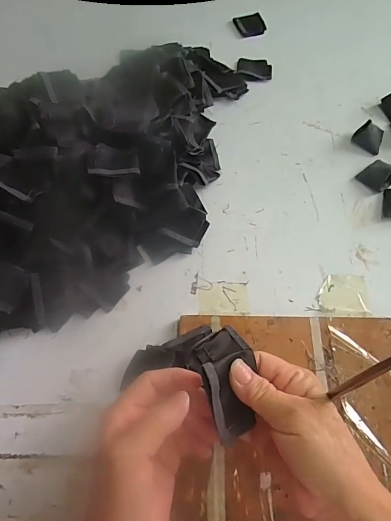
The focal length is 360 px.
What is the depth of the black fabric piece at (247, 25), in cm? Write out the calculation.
Endpoints: (236, 29), (264, 22)
True size ≈ 4.9 cm
Size in the image = √((264 − 236)² + (29 − 22)²) = 29 px
Distance from the camera = focal length × true size ÷ size in the image = 360 × 4.9 ÷ 29 = 60.8 cm
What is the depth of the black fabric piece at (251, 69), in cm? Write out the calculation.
Endpoints: (235, 69), (272, 72)
True size ≈ 5.7 cm
Size in the image = √((272 − 235)² + (72 − 69)²) = 37 px
Distance from the camera = focal length × true size ÷ size in the image = 360 × 5.7 ÷ 37 = 55.5 cm
